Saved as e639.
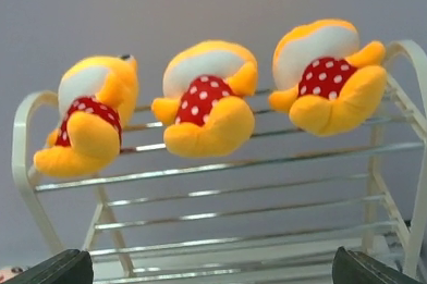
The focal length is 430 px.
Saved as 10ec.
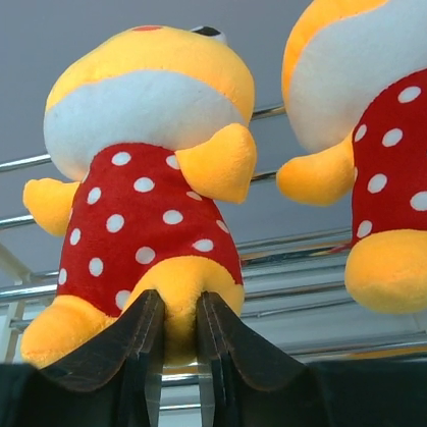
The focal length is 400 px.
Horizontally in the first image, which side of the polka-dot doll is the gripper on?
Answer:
left
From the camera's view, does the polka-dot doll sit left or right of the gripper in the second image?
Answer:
left
